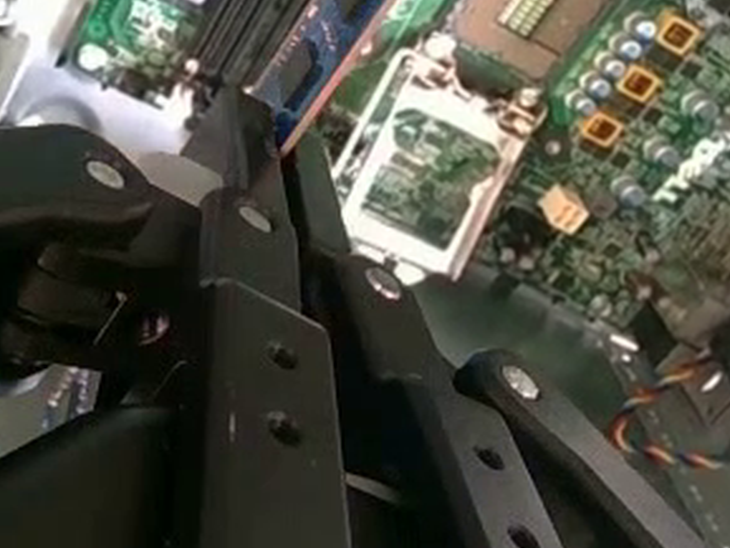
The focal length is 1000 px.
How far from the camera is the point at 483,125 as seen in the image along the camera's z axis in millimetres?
328

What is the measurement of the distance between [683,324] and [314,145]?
24.1 centimetres

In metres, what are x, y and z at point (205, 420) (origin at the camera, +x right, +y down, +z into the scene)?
(-0.013, 0.012, 0.079)

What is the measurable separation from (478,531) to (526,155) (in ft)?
0.887

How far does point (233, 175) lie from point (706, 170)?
0.858ft

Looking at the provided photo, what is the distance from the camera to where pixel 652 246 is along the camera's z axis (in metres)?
0.363

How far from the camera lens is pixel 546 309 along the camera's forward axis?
39.0 centimetres

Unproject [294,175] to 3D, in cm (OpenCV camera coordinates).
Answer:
(-1.0, -1.4, 14.3)

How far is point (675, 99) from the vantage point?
0.339m

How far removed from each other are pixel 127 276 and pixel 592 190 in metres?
0.269

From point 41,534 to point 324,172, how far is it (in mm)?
88

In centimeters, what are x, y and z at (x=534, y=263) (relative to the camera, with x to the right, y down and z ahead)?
(5.9, -0.4, 36.9)

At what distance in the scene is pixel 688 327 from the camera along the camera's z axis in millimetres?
360

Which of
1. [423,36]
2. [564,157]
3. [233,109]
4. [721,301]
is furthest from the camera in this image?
[721,301]

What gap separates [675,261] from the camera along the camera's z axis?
37.7cm

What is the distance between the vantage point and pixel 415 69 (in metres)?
0.315

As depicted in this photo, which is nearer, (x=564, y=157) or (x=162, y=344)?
(x=162, y=344)

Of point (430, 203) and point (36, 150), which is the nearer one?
point (36, 150)

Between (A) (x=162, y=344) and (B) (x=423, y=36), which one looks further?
(B) (x=423, y=36)

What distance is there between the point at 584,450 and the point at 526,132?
0.231 metres

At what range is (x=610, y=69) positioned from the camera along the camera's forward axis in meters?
0.320

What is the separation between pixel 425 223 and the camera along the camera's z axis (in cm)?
35.0

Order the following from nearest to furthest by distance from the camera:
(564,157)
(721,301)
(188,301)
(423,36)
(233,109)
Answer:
(188,301), (233,109), (423,36), (564,157), (721,301)
